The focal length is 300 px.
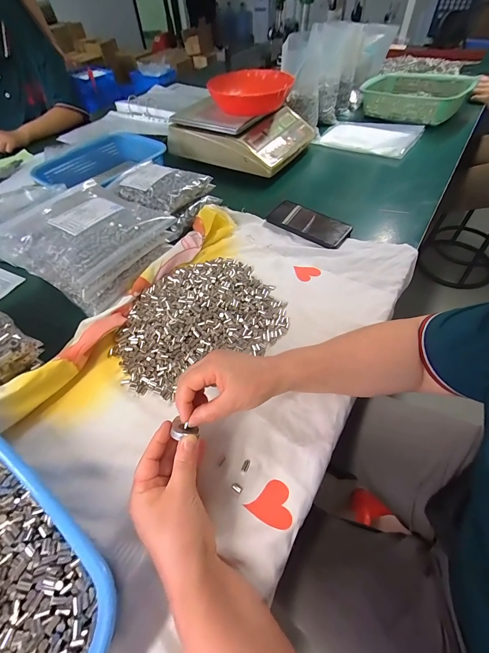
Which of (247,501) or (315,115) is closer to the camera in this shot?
(247,501)

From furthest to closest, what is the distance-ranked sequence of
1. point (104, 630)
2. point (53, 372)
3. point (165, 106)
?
point (165, 106), point (53, 372), point (104, 630)

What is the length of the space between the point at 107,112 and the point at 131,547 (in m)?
1.34

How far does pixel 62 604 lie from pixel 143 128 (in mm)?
1207

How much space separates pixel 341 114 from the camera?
0.96 m

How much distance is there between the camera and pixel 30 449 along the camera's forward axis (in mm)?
351

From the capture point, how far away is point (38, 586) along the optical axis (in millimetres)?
238

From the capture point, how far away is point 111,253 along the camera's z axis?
0.44m

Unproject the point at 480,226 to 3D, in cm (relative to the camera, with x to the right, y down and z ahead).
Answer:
(115.5, -48.7, 144.6)

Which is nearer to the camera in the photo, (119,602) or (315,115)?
(119,602)

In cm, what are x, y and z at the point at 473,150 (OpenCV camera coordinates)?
(90.3, -69.3, 116.4)

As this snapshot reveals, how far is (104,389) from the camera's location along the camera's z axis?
40.3 cm

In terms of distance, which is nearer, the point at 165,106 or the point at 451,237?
the point at 165,106

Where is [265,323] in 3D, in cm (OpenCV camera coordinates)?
(3.1, -0.5, 44.8)

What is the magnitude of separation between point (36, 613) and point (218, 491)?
0.17 metres

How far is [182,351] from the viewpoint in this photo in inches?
16.51

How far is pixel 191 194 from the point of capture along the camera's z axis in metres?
0.56

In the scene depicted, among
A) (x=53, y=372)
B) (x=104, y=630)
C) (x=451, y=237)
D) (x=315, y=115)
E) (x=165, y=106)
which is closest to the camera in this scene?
(x=104, y=630)

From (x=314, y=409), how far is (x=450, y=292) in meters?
1.45

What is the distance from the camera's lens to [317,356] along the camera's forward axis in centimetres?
33.2

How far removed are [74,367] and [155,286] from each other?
18.3 cm

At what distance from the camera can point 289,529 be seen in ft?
0.95

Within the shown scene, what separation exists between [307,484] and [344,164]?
0.79m
